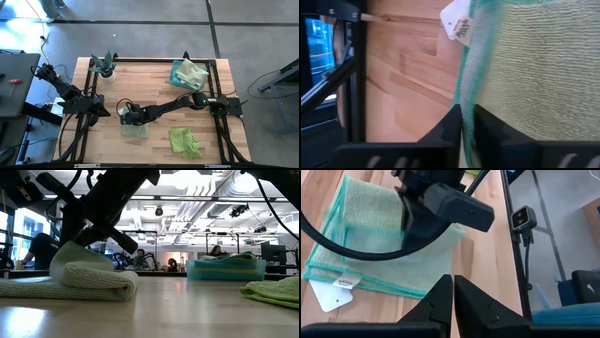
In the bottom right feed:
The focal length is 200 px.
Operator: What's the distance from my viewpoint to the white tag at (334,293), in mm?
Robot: The camera is 234 millimeters from the white tag at (334,293).
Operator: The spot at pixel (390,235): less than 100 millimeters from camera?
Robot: no
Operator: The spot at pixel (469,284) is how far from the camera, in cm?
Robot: The spot at pixel (469,284) sits about 9.2 centimeters away.
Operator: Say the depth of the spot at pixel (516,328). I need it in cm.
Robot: It's roughly 4.3 centimeters from the lens.
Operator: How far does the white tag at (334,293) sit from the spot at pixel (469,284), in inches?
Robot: 8.4 inches or so.
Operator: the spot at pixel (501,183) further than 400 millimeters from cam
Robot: yes
